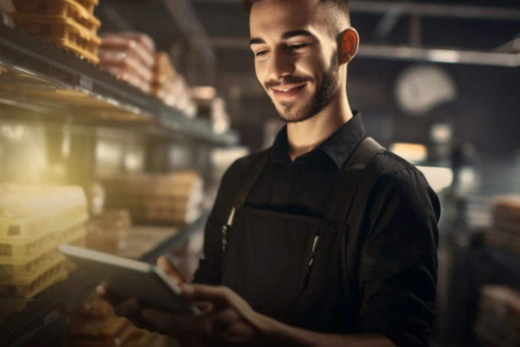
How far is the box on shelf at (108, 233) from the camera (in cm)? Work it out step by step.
Edge pixels: (87, 227), (131, 227)
True size ≈ 21.5 cm
Size in the image = 131 - 87 = 44 px
Focal length ≈ 460 px
Distance = focal length * true size / size in the image = 460 * 21.5 / 44 = 224.8 cm
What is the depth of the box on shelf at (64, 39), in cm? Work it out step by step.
Edge pixels: (16, 13), (98, 50)
True size ≈ 25.8 cm
Size in the image = sqrt((98 - 16)^2 + (50 - 13)^2) = 90 px
Distance = focal length * true size / size in the image = 460 * 25.8 / 90 = 131.9 cm
